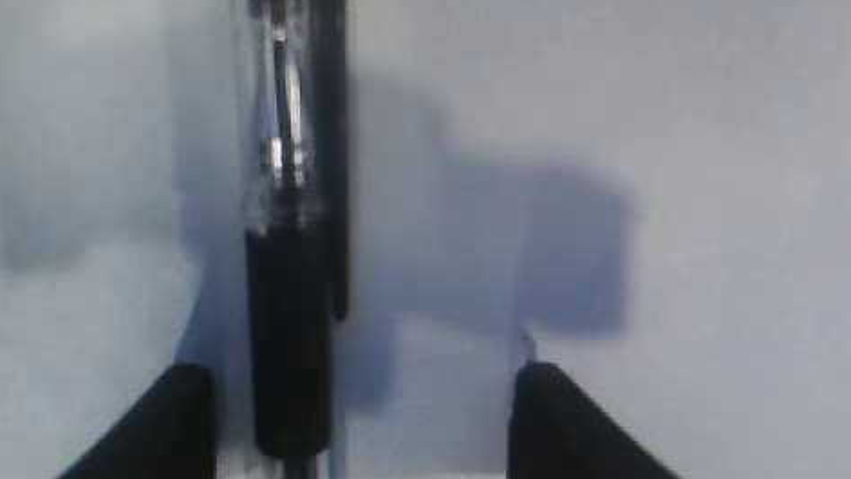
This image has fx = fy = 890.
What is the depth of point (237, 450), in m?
0.120
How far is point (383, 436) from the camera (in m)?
0.121
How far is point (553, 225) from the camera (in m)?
0.114
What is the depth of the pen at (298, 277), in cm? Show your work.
True size ≈ 1.2 cm
Endpoints: (248, 280), (347, 276)
Size in the image = √((347 - 248)² + (280 - 276)²) = 99 px
Depth = focal length × true size / size in the image = 890 × 1.2 / 99 = 10.8 cm
